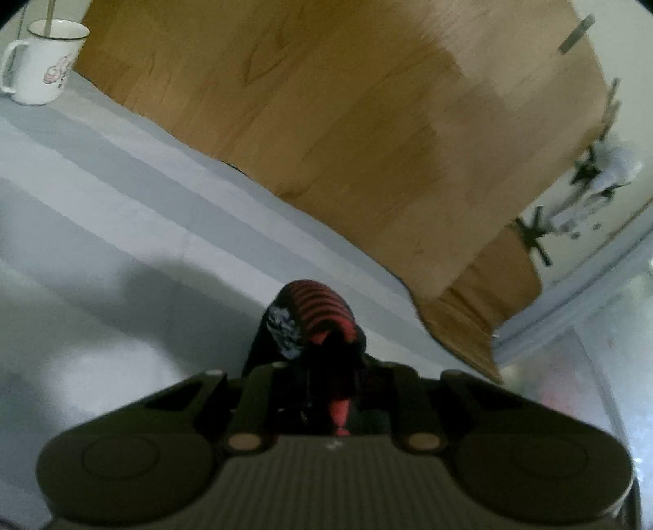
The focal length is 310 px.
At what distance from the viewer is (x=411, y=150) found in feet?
1.285

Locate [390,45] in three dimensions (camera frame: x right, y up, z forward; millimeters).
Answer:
(62, 276, 277)

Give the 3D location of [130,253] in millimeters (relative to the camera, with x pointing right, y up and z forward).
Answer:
(-152, 17, 183)

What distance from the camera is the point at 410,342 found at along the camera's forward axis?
0.422 m

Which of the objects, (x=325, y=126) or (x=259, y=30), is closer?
(x=259, y=30)

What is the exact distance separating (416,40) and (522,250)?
18.56 inches

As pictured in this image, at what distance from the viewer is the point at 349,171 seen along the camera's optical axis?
0.407 m

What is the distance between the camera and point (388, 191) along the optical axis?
0.437 meters

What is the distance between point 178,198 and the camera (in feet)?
0.837

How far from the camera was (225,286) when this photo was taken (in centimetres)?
23.9

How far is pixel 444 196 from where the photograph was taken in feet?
1.483

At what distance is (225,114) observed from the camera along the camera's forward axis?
317 mm

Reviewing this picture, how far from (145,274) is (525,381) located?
0.867 metres

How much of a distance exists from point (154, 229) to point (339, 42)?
0.285 meters

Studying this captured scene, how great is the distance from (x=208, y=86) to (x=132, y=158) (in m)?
0.134

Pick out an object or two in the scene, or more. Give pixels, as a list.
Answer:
- small black garment (314, 326)
- wall (603, 179)

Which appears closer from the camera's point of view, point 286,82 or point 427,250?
point 286,82
